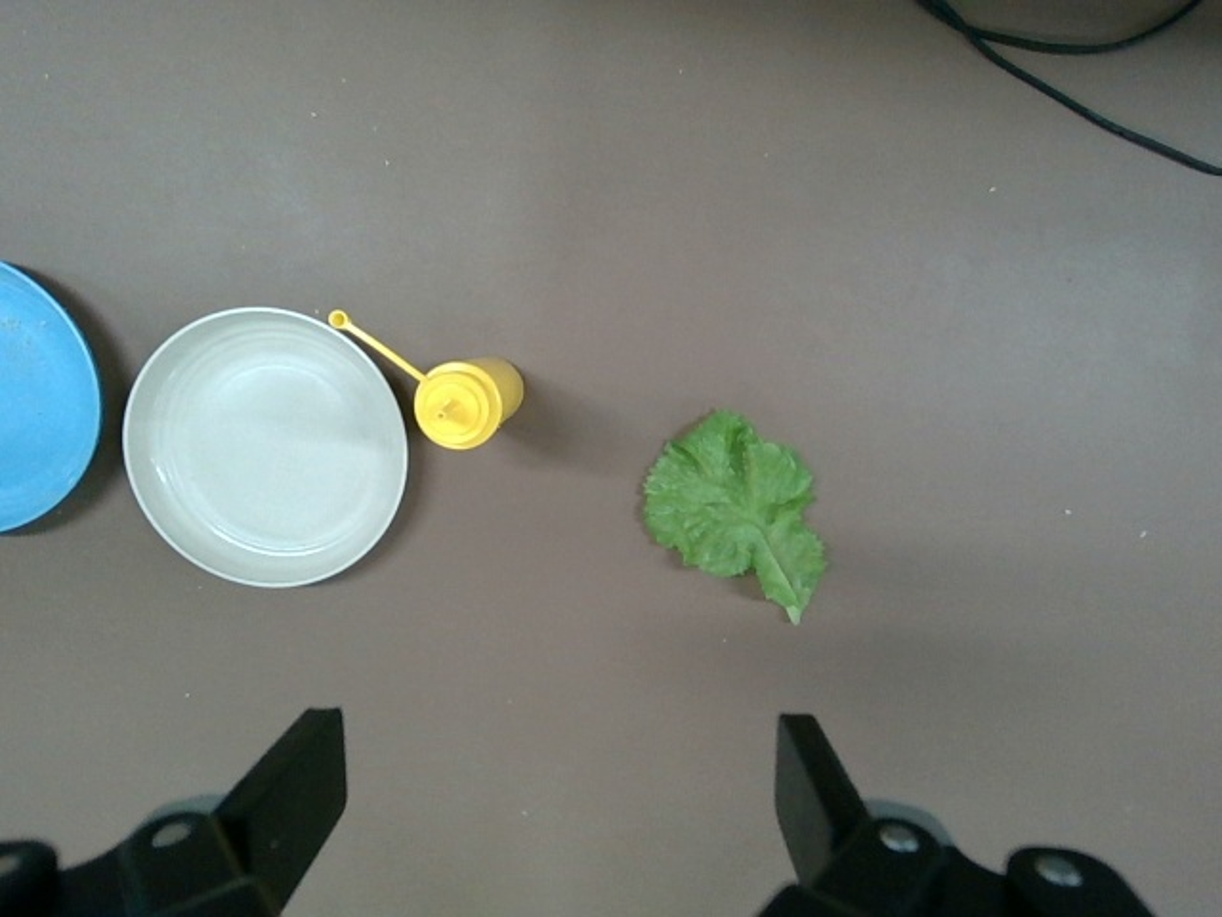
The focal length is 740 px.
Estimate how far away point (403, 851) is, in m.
0.595
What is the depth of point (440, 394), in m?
0.389
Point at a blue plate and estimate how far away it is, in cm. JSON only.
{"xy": [48, 373], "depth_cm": 51.8}
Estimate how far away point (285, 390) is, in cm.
53.0
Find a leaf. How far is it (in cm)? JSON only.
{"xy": [728, 491], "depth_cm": 54.6}
